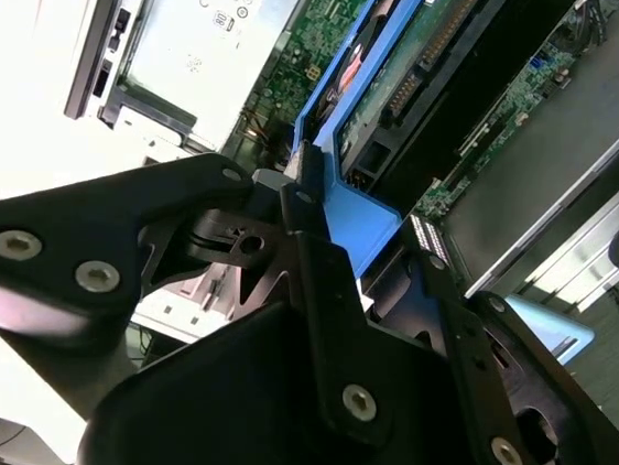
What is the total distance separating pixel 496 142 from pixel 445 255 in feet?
0.428

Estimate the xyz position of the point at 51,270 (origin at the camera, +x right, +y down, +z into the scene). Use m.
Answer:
(-0.039, 0.006, 0.066)

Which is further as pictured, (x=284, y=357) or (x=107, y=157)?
(x=107, y=157)

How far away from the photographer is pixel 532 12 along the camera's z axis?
0.110m

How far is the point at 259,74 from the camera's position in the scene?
285 millimetres

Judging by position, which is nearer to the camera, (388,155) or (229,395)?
(229,395)

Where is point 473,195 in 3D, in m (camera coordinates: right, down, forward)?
(0.173, -0.039, 0.457)

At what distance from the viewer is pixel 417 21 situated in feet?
0.443

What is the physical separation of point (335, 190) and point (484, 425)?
72 mm

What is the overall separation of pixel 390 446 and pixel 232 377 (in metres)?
0.026

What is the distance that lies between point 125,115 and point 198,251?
224mm

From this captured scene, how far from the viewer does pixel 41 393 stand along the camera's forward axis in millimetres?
65

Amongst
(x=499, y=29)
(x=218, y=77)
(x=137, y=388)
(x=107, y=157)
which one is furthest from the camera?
(x=107, y=157)

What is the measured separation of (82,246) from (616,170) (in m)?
0.342

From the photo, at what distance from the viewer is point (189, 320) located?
0.622 meters

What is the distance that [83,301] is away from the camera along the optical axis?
0.211 feet

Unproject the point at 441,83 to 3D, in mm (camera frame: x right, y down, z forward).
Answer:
(37, -42, 121)

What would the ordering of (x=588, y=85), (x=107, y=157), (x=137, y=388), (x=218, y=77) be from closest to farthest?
(x=137, y=388) → (x=218, y=77) → (x=588, y=85) → (x=107, y=157)

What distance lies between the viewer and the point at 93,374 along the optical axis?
0.067 m

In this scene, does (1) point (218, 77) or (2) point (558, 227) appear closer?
(1) point (218, 77)

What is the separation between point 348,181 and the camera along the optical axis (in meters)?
0.135

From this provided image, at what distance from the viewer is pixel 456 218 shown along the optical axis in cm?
46.6

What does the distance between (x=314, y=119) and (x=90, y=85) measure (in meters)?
0.161
